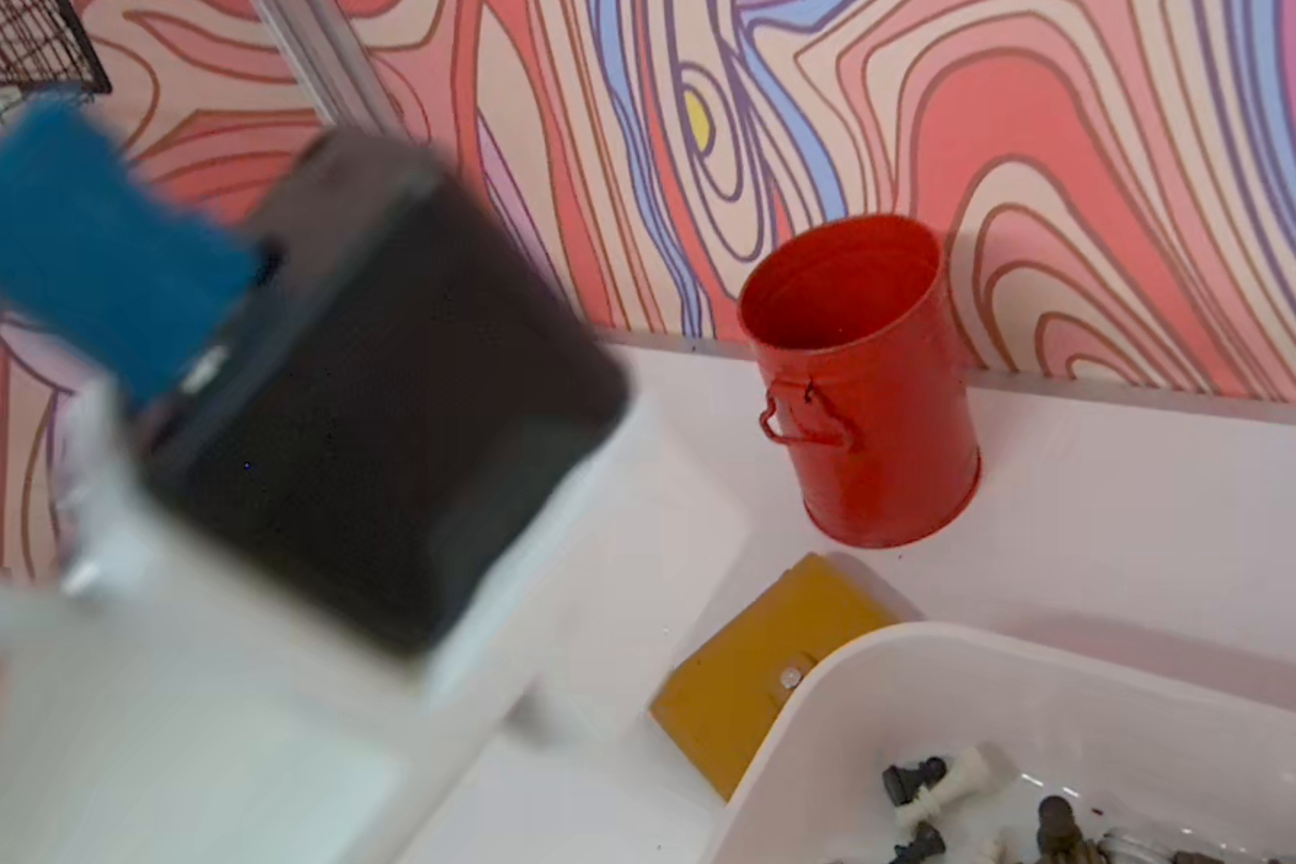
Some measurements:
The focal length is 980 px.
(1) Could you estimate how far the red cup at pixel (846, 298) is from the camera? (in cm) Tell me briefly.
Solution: Roughly 49.2 cm from the viewpoint.
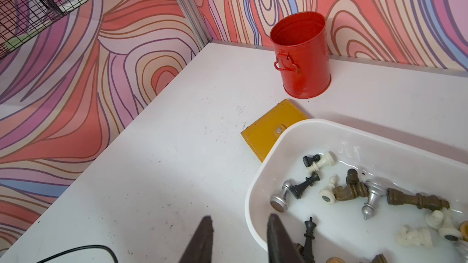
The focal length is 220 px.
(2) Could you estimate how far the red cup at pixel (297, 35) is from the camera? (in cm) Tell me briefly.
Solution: Roughly 43.6 cm from the viewpoint.
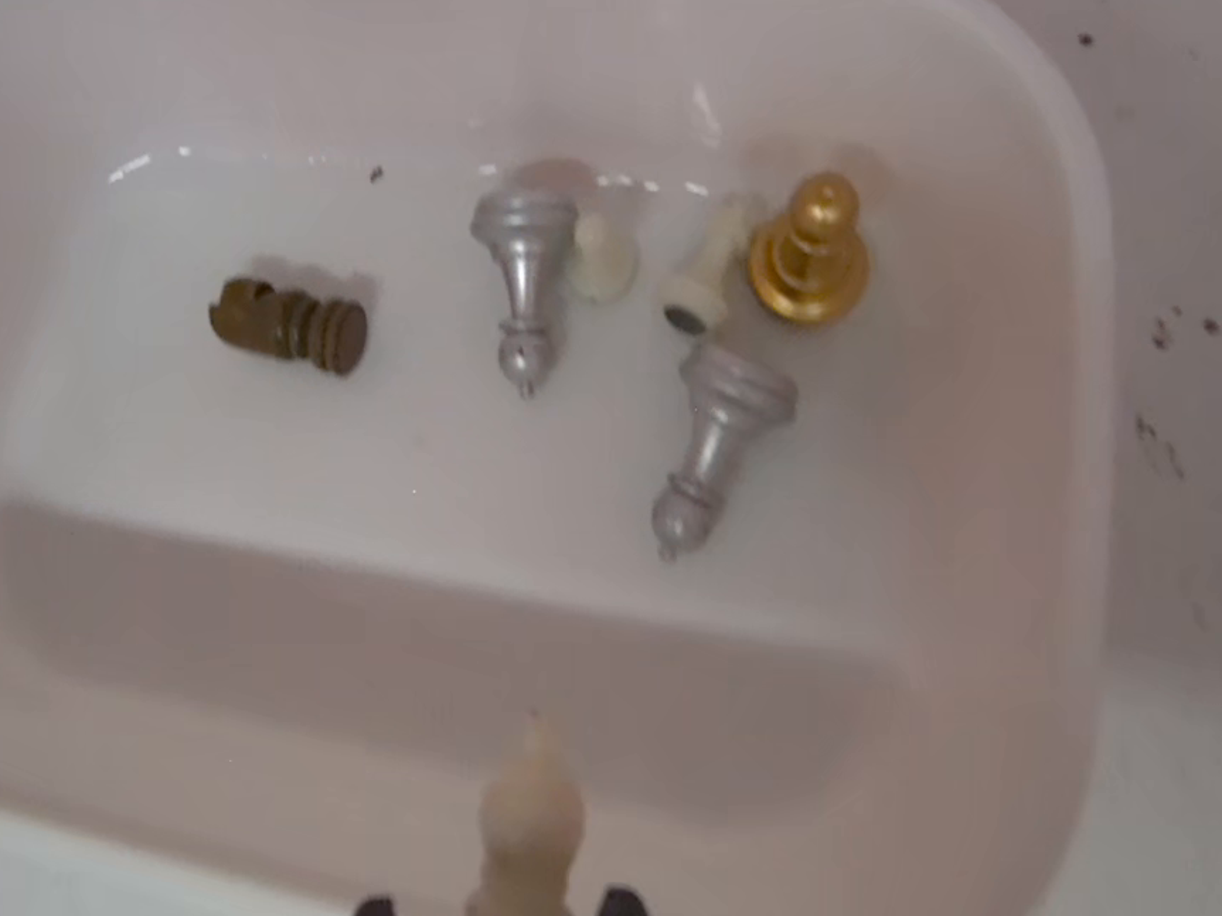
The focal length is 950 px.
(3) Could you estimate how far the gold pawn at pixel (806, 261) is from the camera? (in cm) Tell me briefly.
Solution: Roughly 20.8 cm from the viewpoint.
